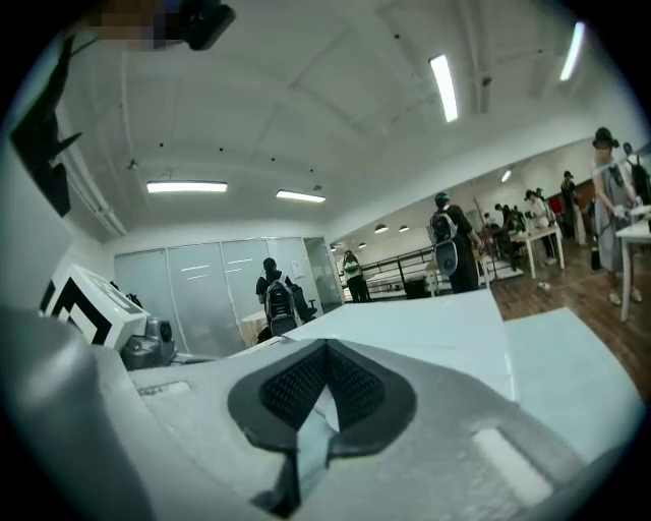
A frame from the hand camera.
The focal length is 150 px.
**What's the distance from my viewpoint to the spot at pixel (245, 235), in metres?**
3.248m

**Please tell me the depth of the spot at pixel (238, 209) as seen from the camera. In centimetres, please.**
324.3cm

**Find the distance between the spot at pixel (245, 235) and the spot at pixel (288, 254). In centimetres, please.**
114.3cm

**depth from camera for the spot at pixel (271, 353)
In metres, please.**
0.077m

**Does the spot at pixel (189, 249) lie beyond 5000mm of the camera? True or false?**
False

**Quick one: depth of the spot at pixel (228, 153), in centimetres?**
207.3cm

